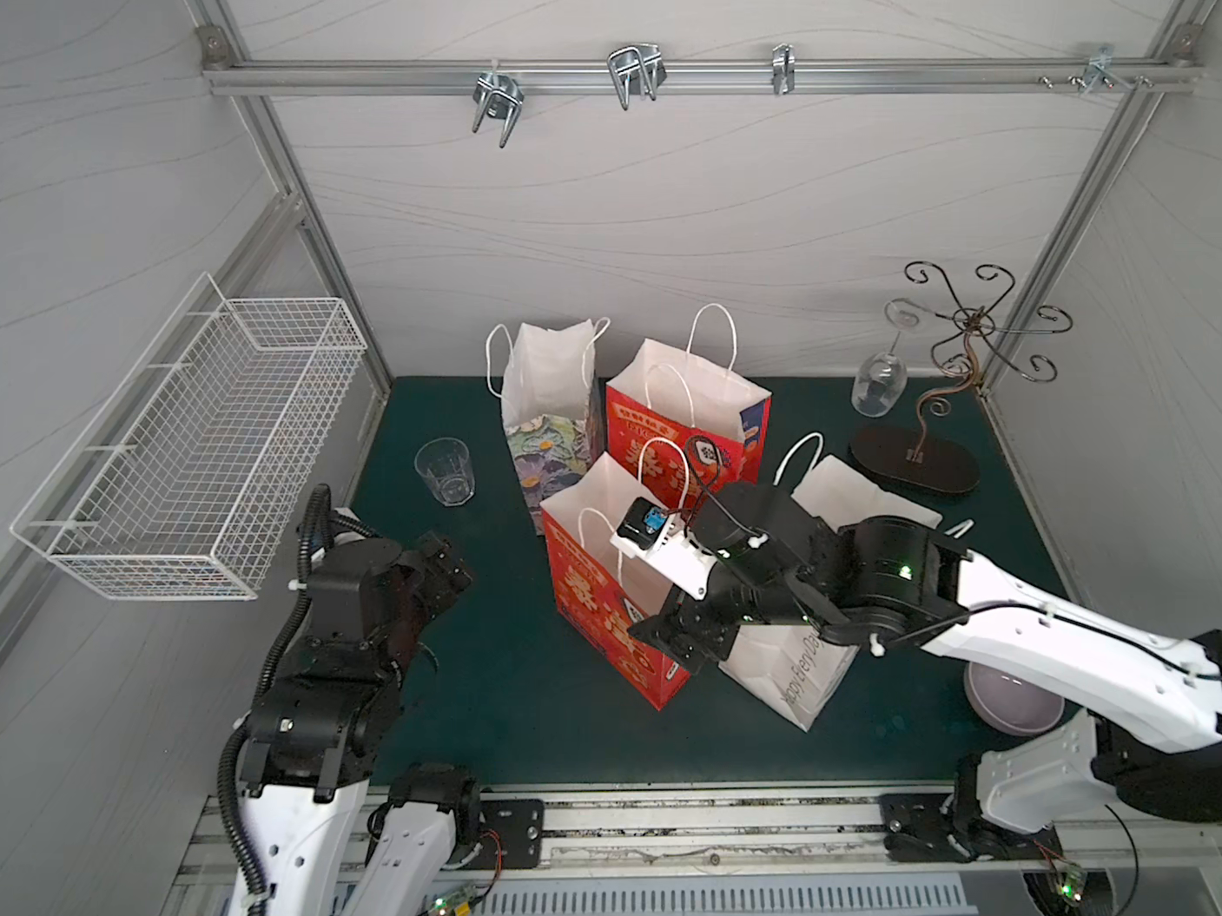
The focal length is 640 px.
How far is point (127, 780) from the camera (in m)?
0.656
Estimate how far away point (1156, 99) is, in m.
0.849
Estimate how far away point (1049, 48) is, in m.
0.828
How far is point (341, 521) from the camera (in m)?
0.550
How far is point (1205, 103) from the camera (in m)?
0.795
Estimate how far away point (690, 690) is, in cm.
84.9
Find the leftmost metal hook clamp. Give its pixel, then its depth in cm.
(505, 94), 80.9 cm
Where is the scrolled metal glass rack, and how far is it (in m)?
(937, 464), 1.086 m
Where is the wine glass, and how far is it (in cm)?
(879, 385), 94.5 cm
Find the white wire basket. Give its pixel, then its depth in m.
(191, 479), 0.697 m
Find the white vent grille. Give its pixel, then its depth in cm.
(721, 899), 71.2 cm
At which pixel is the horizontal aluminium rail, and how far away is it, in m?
(221, 75), 0.781 m
